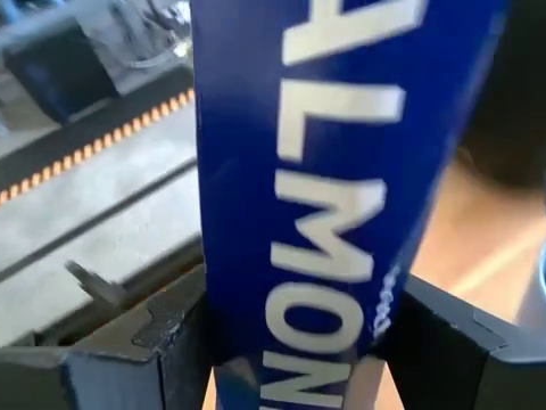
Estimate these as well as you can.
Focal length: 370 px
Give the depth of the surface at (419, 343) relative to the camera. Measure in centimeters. 7.8 cm
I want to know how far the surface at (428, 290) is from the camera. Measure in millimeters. 83 mm
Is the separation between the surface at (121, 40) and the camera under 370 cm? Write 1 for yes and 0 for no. 1
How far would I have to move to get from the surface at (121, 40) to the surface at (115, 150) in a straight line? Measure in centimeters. 148.5 cm
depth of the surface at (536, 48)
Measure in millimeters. 248 mm
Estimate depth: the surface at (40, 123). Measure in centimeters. 234.8 cm
